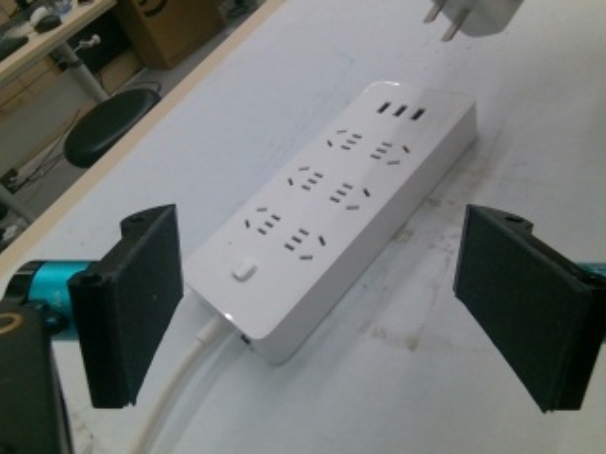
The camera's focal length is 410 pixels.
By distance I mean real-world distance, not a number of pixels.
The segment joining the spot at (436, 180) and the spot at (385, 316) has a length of 10.2 centimetres.
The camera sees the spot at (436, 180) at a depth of 27.3 centimetres.
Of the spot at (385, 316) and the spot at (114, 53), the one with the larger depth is the spot at (114, 53).
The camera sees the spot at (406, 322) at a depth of 22.0 centimetres.
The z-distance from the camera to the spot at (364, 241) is 23.6 centimetres.
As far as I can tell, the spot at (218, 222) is 32.1 centimetres from the camera.
